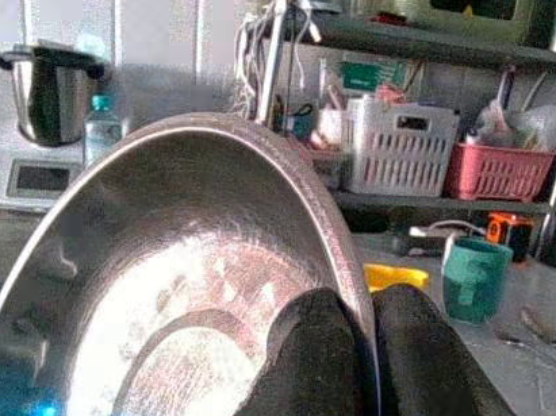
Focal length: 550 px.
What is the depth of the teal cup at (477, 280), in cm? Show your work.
Physical size ≈ 7.5 cm
Opposite edges: (441, 271), (502, 287)
Size in the image = √((502 - 441)² + (287 - 271)²) = 63 px
Distance = focal length × physical size / size in the image = 550 × 7.5 / 63 = 65.5 cm
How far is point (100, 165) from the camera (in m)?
0.165
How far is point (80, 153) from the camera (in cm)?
106.5
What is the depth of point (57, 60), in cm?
101.6
